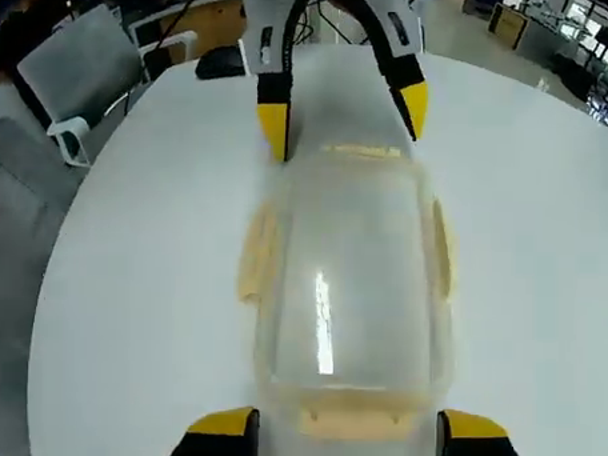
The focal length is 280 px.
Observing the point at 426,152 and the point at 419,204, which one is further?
the point at 426,152

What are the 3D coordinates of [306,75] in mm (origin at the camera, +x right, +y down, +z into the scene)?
(-4, -194, 318)

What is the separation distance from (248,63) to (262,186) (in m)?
0.094

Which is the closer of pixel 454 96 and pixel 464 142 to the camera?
pixel 464 142

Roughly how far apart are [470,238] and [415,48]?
14.1 cm

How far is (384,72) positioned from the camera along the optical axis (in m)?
0.165

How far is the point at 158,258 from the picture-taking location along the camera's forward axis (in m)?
0.187

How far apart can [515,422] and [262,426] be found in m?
0.157

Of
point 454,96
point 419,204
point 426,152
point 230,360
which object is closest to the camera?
point 230,360

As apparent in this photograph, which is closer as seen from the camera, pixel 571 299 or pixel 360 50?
pixel 571 299

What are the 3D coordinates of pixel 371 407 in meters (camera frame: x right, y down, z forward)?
(0.034, 0.095, 0.123)

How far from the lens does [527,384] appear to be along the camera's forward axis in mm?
116

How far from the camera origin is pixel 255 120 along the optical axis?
26.5 cm

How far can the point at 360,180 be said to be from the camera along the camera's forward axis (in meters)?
0.209

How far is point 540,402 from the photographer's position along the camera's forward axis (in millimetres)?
107

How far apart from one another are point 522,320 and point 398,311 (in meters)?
0.094

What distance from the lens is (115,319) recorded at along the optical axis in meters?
0.164

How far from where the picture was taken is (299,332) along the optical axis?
150mm

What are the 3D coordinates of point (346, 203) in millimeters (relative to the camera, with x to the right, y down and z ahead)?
(29, -18, 198)

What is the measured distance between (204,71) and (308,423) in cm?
41.4

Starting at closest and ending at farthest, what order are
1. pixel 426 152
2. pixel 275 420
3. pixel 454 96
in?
1. pixel 275 420
2. pixel 426 152
3. pixel 454 96

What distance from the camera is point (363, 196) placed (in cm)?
20.0

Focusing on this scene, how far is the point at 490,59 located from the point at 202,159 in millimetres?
3073
